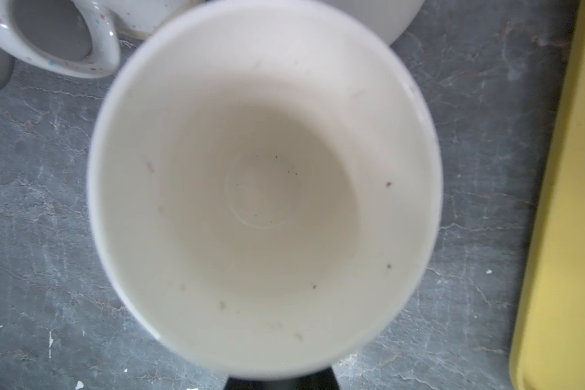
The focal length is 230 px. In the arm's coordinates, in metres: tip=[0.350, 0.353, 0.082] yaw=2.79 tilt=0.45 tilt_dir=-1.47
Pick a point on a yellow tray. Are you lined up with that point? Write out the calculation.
Yellow tray: pixel (552, 323)
Going straight down, the gripper lands at: (298, 273)
Offset right in the image ≈ 0.148 m
Offset up in the image ≈ -0.017 m
Image right, in the arm's axes = (cos(yaw), sin(yaw)) = (cos(2.79), sin(2.79)) = (-0.939, 0.344)
Image up, in the arm's axes = (-sin(yaw), cos(yaw)) = (-0.344, -0.939)
Move = offset right · image right + offset up · image up = 0.148 · (-0.939, 0.344) + (-0.017) · (-0.344, -0.939) = (-0.133, 0.067) m
Target = tip + move = (0.350, 0.353) + (-0.133, 0.067) = (0.217, 0.420) m
Length of the move = √((-0.133)² + 0.067²) = 0.149 m
Lined up (within 0.02 m)? 0.149 ≥ 0.02, so no
